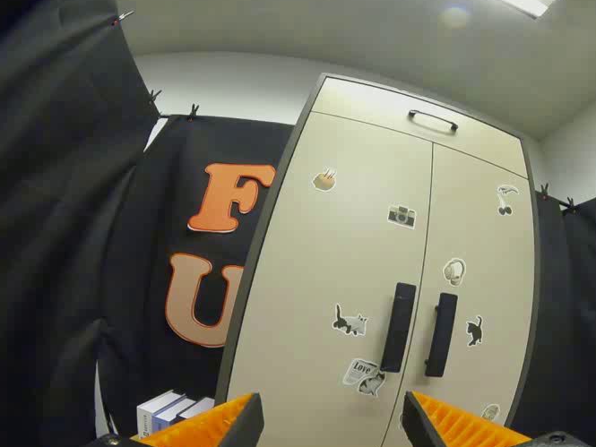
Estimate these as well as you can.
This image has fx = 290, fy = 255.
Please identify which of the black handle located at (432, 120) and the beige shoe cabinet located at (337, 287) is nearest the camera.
The beige shoe cabinet

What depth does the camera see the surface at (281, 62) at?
185.1 centimetres

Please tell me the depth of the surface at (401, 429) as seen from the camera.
32.4 centimetres

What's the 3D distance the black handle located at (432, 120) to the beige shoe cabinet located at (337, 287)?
46.2 centimetres

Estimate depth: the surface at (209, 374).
73.6 centimetres

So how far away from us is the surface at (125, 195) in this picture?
88.7 centimetres

